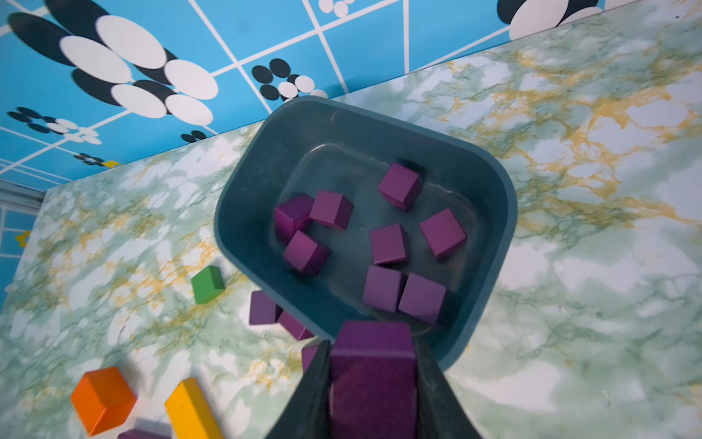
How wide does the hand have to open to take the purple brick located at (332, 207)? approx. 3.9 cm
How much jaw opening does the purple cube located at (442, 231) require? approx. 2.9 cm
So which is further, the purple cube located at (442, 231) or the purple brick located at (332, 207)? the purple brick
